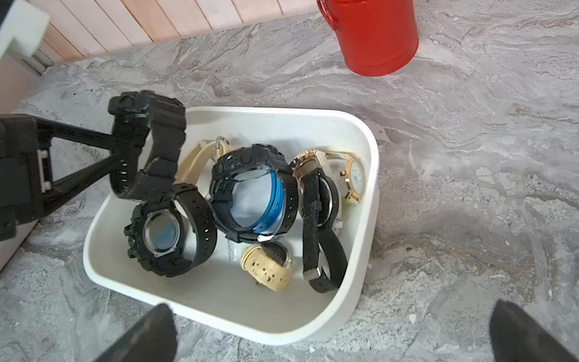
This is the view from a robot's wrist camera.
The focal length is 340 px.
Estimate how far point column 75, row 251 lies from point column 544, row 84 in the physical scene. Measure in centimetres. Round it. approx 53 centimeters
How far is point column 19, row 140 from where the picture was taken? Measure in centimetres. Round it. Its depth is about 22 centimeters.
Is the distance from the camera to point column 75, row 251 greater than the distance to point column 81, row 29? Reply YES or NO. NO.
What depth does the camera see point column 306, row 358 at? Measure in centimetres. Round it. Point column 306, row 358 sits about 27 centimeters away.
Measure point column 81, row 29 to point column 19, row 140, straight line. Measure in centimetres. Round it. Approximately 60 centimeters.
